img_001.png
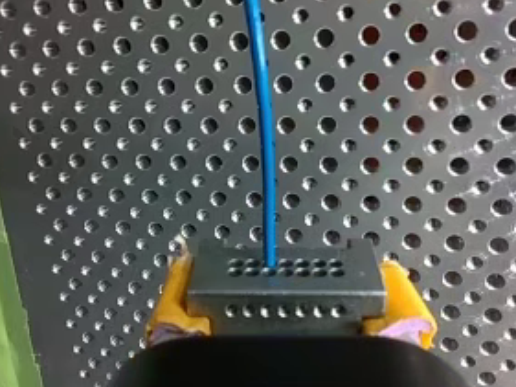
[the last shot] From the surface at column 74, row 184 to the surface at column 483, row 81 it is 22 cm.
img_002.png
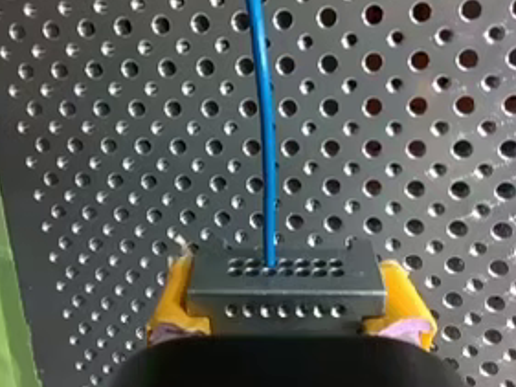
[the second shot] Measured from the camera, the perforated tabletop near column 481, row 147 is 25 cm away.
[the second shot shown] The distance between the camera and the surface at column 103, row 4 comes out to 27 cm.
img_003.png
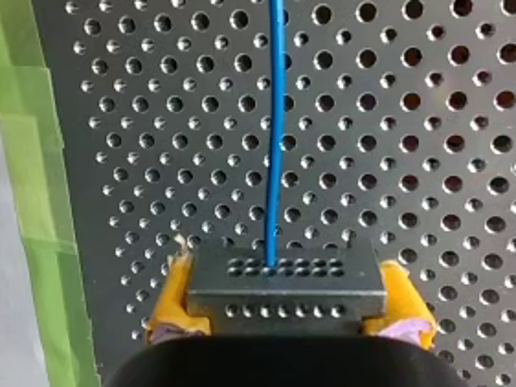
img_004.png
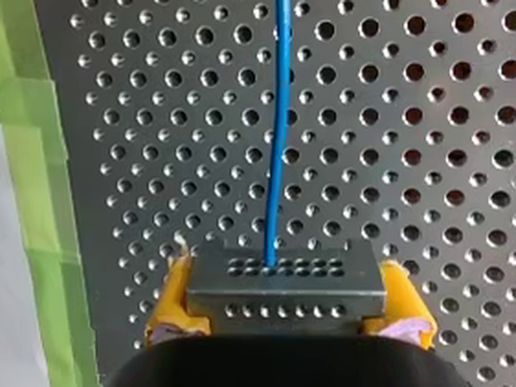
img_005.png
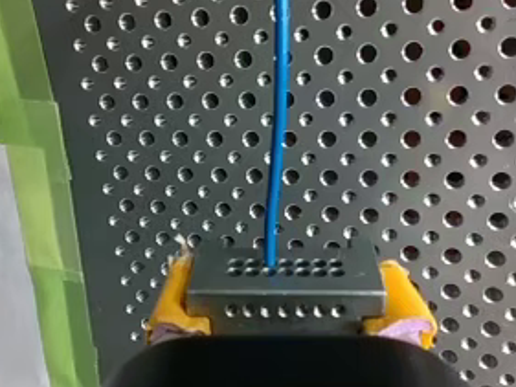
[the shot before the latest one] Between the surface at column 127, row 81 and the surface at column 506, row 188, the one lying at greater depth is the surface at column 127, row 81.
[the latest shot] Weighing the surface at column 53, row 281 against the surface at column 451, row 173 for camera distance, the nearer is the surface at column 451, row 173.
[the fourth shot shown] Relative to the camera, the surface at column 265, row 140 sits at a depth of 28 cm.
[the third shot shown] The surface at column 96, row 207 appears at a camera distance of 33 cm.
